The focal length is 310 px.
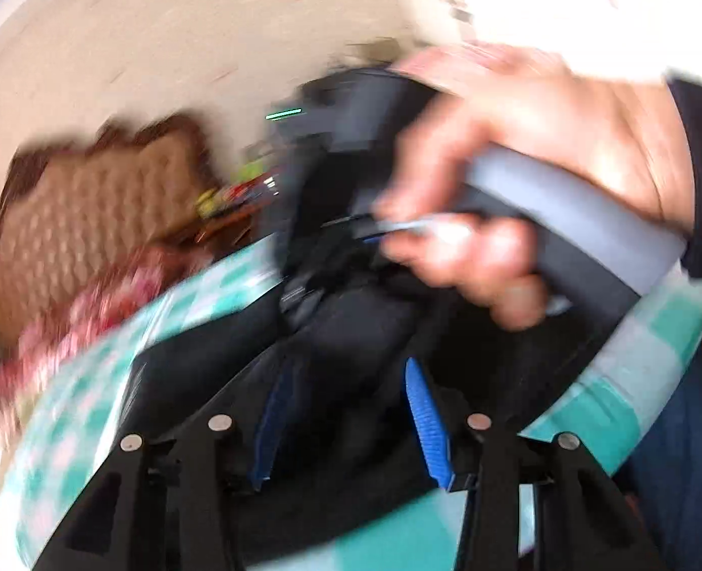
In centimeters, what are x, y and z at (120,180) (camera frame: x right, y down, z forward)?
(-121.3, -55.1, 124.8)

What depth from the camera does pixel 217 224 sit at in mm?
1152

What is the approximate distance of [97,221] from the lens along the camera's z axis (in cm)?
128.8

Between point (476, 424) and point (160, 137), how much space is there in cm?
172.5

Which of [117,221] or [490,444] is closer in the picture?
[490,444]

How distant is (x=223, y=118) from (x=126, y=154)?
1.837 ft

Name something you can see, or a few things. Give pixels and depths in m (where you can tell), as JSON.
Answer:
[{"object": "pants", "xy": [352, 338]}, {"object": "tufted headboard", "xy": [89, 217], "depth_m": 1.259}, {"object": "grey handle", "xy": [579, 206]}]

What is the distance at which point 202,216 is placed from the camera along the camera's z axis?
4.479 feet

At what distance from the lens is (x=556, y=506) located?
0.046m

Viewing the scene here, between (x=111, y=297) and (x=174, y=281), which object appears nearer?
(x=111, y=297)

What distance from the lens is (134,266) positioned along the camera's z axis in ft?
3.608

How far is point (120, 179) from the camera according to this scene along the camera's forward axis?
4.089 ft

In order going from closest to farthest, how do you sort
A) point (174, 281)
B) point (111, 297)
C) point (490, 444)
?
point (490, 444), point (111, 297), point (174, 281)

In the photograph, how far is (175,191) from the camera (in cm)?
136.8

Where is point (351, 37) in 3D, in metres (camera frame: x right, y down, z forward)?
(0.002, -1.385, 1.343)

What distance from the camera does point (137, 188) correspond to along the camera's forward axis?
1297 mm

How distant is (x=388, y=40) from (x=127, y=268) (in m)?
1.646

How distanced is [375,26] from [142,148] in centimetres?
144.8
